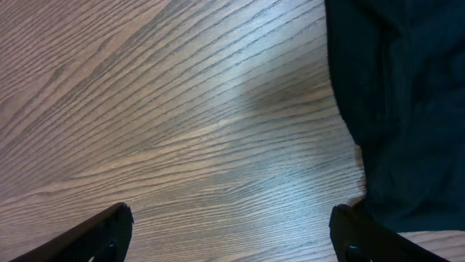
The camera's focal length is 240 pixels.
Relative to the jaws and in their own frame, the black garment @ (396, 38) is 10.9 centimeters to the right, 6.2 centimeters up and 9.4 centimeters forward.
